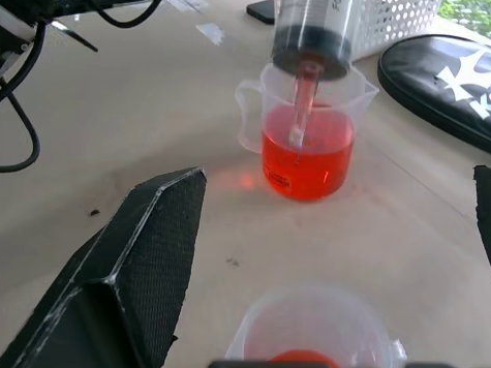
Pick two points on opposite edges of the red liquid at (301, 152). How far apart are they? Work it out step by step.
Physical size ≈ 7.6 cm
Edge pixels: (263, 148), (349, 159)
Size in the image = sqrt((349 - 263)^2 + (159 - 148)^2) = 87 px
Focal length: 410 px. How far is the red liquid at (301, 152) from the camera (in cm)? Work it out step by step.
Depth = focal length * physical size / size in the image = 410 * 7.6 / 87 = 35.8 cm
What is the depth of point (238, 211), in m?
0.350
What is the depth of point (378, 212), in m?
0.359
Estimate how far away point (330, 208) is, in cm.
35.9
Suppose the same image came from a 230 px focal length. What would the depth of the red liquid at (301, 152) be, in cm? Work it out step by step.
Depth = focal length * physical size / size in the image = 230 * 7.6 / 87 = 20.1 cm
